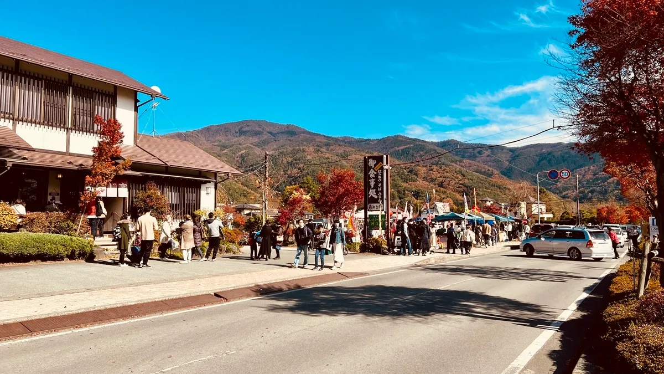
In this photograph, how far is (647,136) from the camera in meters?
8.54

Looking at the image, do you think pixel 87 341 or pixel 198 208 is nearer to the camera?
pixel 87 341

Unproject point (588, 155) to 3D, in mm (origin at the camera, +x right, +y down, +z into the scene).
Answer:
(5759, -696, 10664)

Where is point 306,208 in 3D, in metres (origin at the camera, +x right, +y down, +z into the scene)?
(-2.20, 1.83, 41.41)

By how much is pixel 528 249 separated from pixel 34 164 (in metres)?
22.1

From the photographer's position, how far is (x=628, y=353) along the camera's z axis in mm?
5074

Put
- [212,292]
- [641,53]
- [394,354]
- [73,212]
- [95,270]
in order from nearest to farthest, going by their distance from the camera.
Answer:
[394,354] → [641,53] → [212,292] → [95,270] → [73,212]

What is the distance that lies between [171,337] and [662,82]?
29.9 ft

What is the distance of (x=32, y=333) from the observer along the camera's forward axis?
7168 millimetres

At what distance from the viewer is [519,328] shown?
7688 mm

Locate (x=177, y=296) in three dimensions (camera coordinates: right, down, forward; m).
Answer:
(-3.34, 2.37, 10.30)

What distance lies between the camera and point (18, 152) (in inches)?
695

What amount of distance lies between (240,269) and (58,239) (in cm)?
531

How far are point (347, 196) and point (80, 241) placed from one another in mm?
30744

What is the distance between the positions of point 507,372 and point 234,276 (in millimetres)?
9326

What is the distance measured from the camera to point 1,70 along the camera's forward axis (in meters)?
18.1

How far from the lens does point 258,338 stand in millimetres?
6785

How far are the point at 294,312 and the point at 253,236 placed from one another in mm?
9919

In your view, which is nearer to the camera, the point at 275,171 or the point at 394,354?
the point at 394,354

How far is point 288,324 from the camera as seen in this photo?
25.3 feet

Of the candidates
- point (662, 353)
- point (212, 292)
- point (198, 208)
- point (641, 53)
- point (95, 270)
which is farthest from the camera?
point (198, 208)

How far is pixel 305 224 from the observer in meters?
18.0

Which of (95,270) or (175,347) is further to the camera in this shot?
(95,270)
